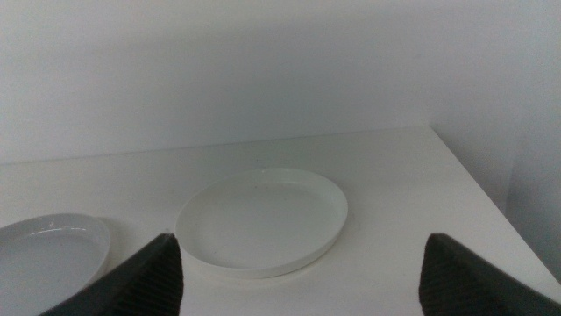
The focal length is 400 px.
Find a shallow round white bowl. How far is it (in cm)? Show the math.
Location: (259, 224)
Endpoints: (176, 223), (344, 223)
Size in pixels = 344 - 176 = 168 px
Real size ≈ 18.0 cm
Depth = focal length · real size / size in pixels = 400 · 18.0 / 168 = 42.9 cm
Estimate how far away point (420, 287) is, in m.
0.12
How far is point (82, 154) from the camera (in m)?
0.67
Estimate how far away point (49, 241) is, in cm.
45.4
